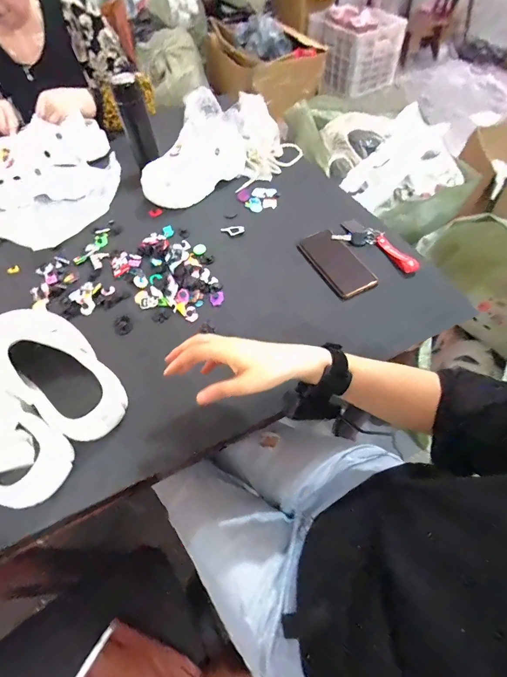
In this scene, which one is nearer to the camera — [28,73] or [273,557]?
[273,557]

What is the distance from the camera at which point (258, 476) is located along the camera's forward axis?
0.606 meters

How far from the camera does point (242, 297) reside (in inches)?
25.64

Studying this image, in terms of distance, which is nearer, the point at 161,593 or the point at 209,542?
the point at 209,542

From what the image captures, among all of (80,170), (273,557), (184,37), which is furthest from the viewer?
(184,37)

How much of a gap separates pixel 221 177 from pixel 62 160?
37.4 centimetres

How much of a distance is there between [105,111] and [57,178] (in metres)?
0.285

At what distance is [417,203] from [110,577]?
103.7 cm

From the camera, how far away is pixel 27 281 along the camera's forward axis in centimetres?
63.7

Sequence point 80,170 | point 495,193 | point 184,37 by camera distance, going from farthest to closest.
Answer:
1. point 184,37
2. point 495,193
3. point 80,170

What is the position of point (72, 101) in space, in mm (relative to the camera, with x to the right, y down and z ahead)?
(-448, -588, 817)

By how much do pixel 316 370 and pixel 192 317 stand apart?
264 mm

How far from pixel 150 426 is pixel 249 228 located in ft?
1.438

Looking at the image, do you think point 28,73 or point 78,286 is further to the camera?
point 28,73

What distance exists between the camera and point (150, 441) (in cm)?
46.8

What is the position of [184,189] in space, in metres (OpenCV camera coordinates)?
(-0.149, -0.322, 0.711)

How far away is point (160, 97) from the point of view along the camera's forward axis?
216.1 centimetres

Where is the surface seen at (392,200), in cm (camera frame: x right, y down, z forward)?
(36.0, -35.9, 85.4)

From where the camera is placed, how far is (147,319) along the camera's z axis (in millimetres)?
564

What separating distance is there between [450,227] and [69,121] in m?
0.931

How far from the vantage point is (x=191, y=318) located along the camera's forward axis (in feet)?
1.823

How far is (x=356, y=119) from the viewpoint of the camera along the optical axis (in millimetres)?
823

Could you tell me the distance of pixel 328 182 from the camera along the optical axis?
67.1 cm
